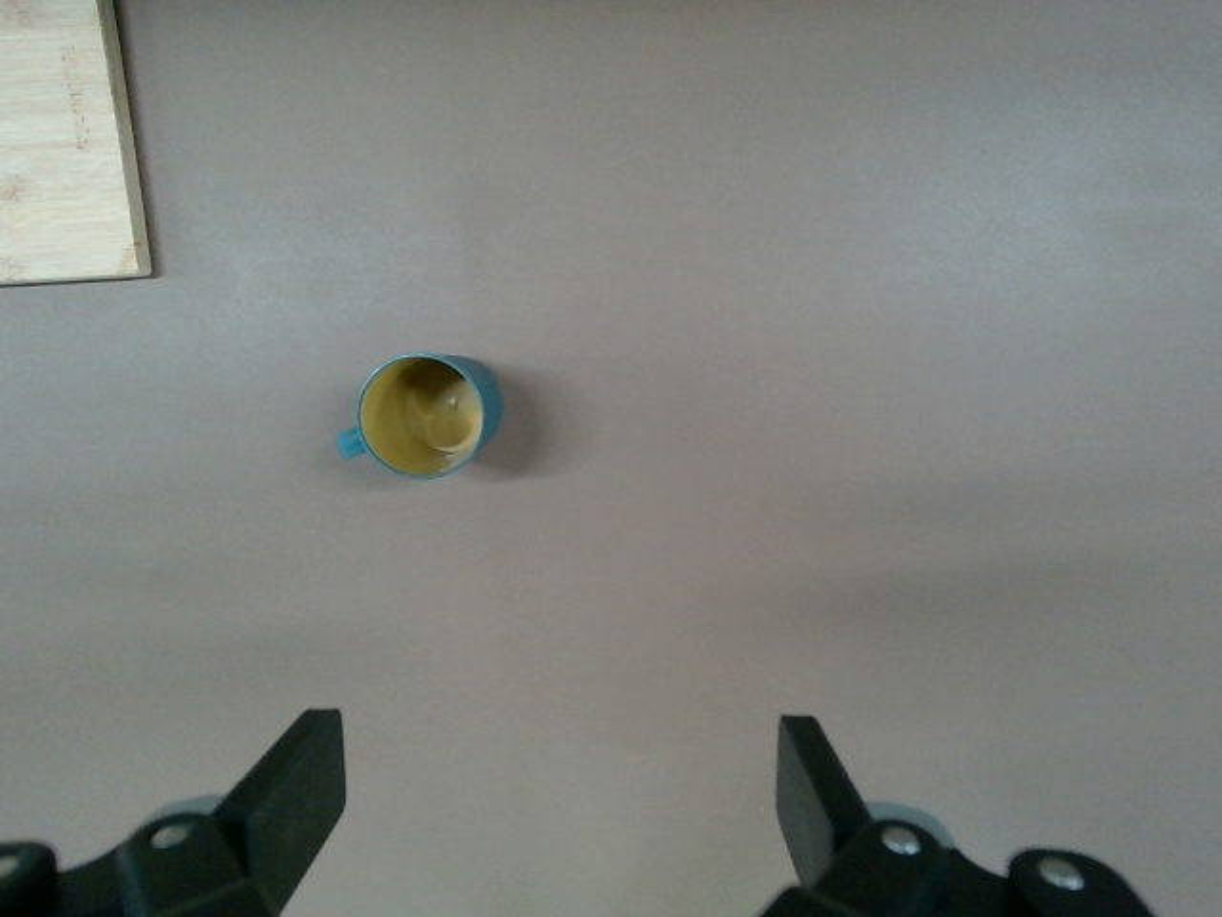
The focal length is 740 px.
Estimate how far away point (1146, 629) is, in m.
0.591
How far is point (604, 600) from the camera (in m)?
0.591
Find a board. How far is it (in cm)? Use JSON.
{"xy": [69, 180], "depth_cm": 53.3}
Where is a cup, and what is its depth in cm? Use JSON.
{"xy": [426, 405], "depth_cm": 56.6}
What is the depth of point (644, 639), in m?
0.596
